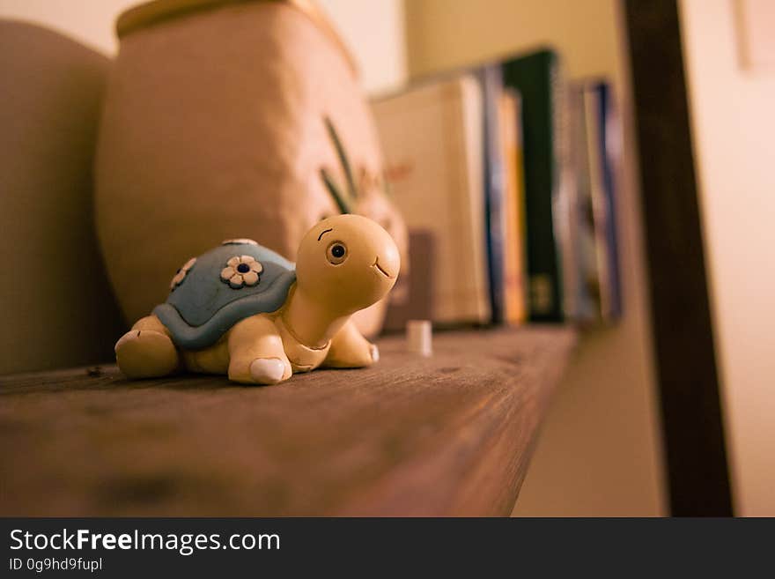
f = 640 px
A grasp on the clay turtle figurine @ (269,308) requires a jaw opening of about 5.3 centimeters.
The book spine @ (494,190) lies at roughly 51.3 centimeters from the camera.
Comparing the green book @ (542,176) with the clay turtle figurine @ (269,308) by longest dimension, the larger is the green book.
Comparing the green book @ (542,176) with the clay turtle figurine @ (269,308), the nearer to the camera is the clay turtle figurine.
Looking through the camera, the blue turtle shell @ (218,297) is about 23.9 centimeters away.
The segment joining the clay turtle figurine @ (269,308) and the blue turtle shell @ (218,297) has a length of 2.0 centimeters.
